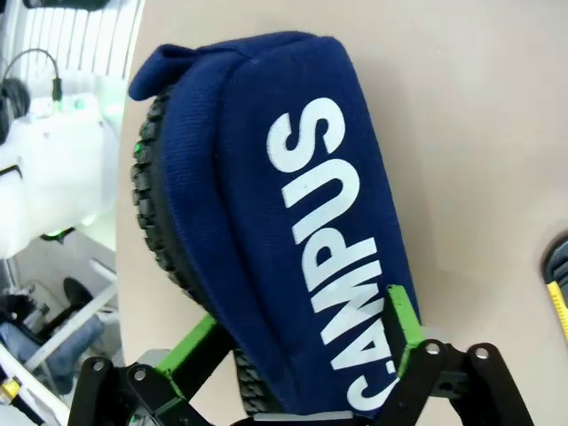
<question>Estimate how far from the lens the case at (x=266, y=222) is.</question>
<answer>around 4.2 in</answer>
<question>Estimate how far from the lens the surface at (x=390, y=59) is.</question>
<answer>around 5.3 in</answer>
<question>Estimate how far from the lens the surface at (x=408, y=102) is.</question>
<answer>around 5.5 in</answer>
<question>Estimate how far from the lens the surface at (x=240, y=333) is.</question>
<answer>around 4.1 in</answer>
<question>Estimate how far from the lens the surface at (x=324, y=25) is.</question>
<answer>around 5.3 in</answer>
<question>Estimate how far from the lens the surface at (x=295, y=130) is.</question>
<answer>around 4.3 in</answer>
